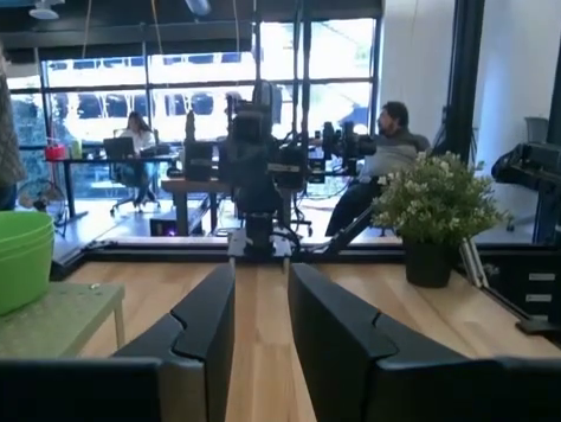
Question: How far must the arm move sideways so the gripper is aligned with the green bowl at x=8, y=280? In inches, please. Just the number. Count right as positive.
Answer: -6.9

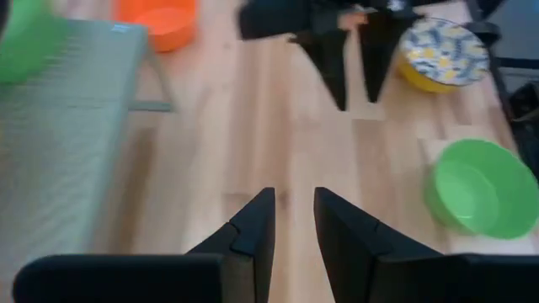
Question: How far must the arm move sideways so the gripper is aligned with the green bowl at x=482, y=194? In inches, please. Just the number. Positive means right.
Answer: 10.2

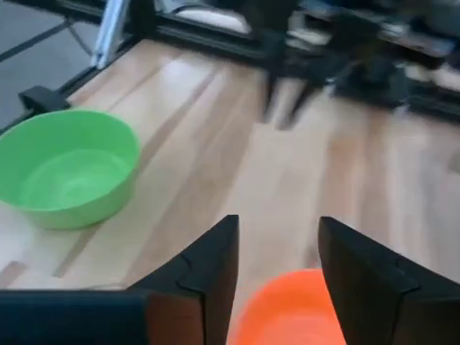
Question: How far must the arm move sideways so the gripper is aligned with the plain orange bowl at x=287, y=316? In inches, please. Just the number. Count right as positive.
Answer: 0.6

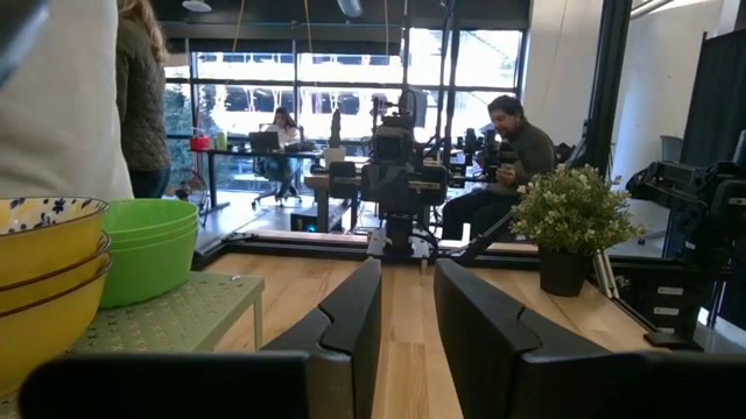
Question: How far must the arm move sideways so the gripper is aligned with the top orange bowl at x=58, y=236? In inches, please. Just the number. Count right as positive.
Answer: -6.0

